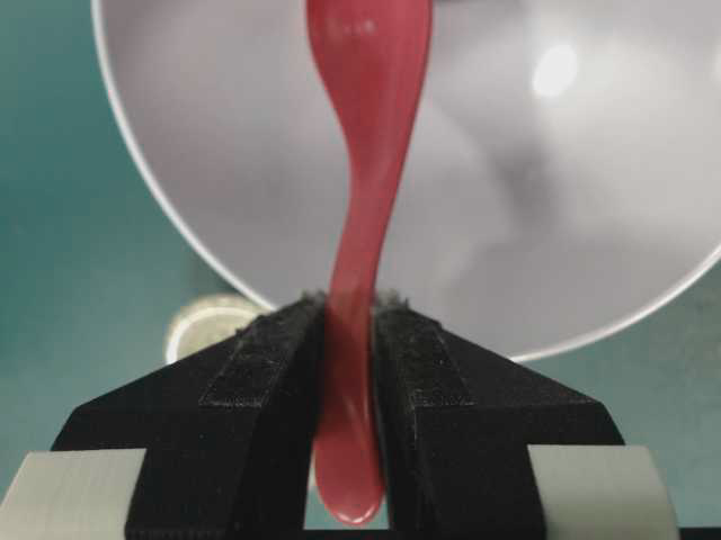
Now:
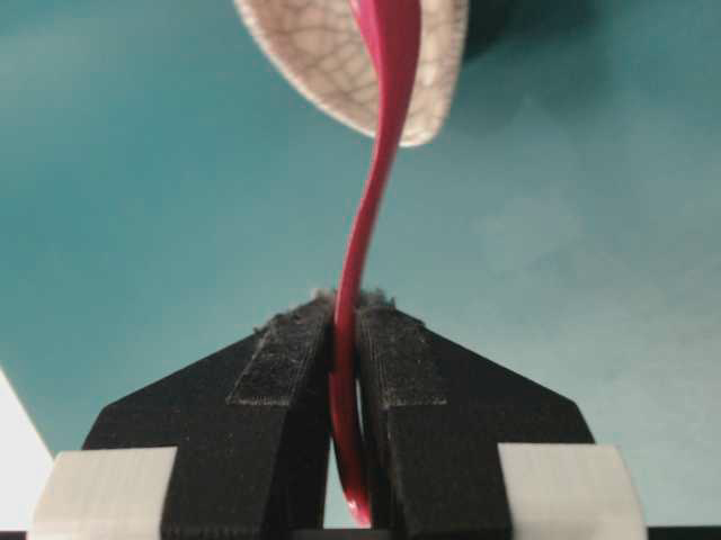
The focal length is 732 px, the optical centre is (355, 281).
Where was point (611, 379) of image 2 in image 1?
out of view
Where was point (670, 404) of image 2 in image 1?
out of view
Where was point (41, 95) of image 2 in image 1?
out of view
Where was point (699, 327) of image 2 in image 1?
out of view
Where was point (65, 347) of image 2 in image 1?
out of view
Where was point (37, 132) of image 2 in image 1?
out of view
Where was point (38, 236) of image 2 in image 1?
out of view
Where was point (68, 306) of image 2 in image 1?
out of view
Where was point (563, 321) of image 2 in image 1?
out of view
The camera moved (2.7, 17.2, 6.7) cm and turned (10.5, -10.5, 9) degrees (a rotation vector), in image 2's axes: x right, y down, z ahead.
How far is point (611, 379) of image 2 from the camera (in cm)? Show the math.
Match in image 1: out of view, so can't triangulate
Depth ~ 22.6 cm
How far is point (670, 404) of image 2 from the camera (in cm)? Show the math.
Match in image 1: out of view, so can't triangulate
Depth ~ 22.1 cm
